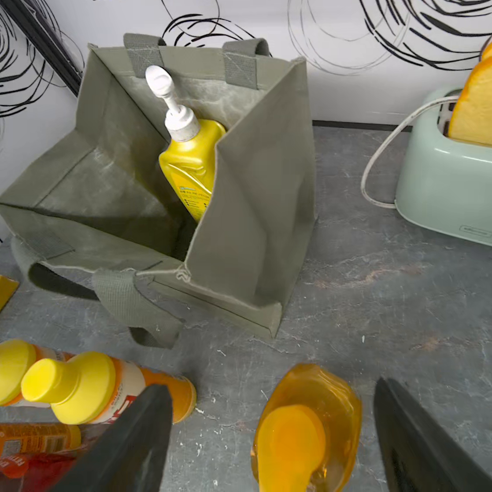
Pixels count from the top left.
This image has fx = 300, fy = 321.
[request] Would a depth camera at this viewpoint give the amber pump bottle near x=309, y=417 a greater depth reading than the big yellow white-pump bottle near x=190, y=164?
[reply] no
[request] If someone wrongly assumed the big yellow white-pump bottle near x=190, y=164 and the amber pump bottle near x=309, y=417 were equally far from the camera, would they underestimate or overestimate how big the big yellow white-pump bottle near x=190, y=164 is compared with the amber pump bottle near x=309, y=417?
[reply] underestimate
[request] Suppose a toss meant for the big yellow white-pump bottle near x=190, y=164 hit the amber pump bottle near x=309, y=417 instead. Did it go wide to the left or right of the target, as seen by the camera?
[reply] right
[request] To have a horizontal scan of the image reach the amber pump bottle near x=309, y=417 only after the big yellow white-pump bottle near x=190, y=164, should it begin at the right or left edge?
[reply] left
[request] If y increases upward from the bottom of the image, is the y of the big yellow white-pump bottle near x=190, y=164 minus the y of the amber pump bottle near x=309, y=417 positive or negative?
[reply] positive
